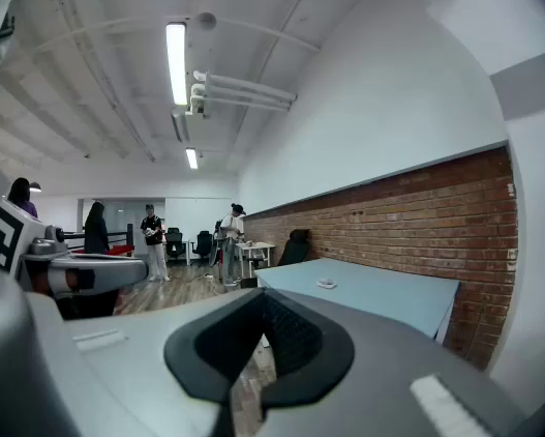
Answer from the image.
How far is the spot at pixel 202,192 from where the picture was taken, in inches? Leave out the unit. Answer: 182.5
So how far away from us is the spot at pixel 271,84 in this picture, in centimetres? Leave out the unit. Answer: 181.5
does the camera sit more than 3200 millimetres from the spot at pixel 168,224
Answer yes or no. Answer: Yes
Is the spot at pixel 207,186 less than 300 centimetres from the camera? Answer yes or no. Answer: No
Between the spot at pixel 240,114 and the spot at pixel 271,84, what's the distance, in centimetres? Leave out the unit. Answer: 89.5
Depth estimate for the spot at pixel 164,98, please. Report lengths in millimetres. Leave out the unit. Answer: 1933
